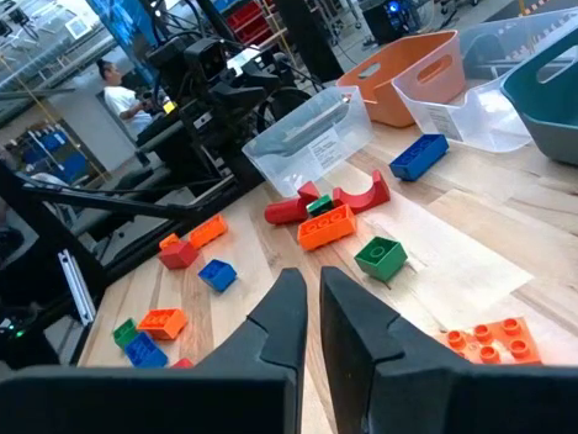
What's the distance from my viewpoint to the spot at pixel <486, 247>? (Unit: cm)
Depth: 32.5cm.
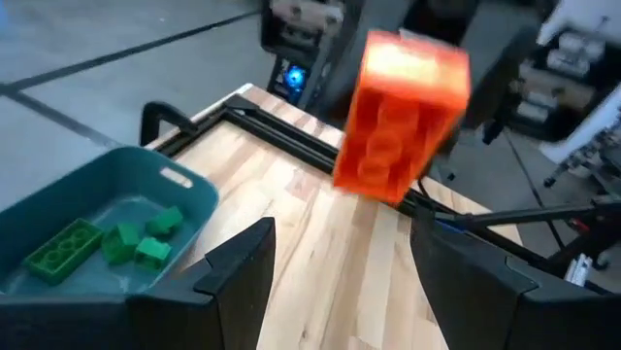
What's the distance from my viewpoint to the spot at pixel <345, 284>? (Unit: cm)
Depth: 46.1cm.
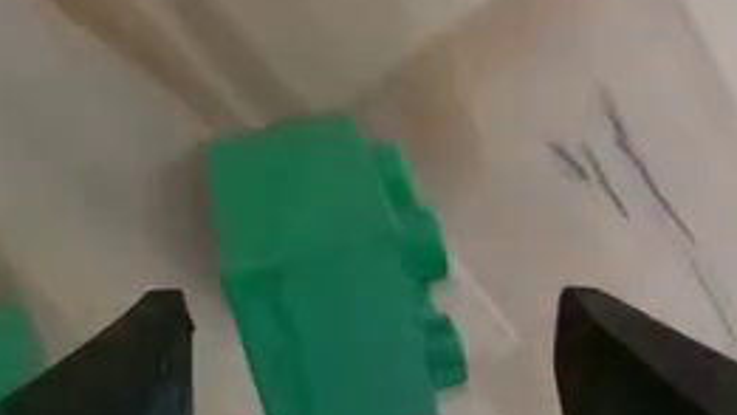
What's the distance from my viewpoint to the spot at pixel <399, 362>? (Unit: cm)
Depth: 10.3cm.
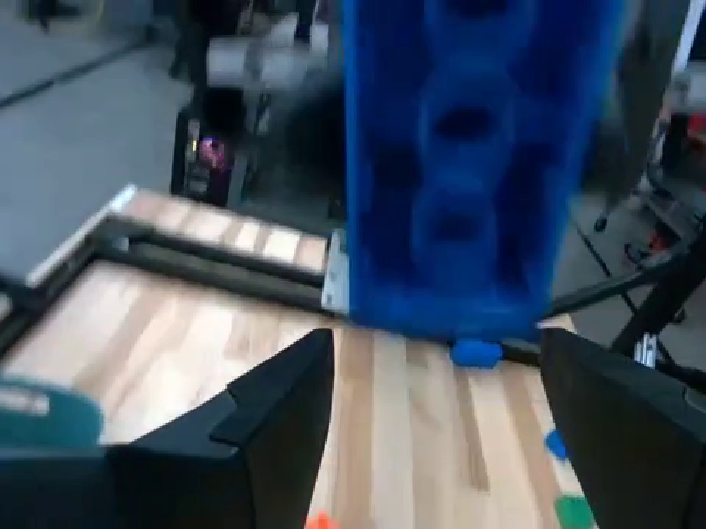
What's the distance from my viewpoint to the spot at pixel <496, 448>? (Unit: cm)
Depth: 53.4cm.
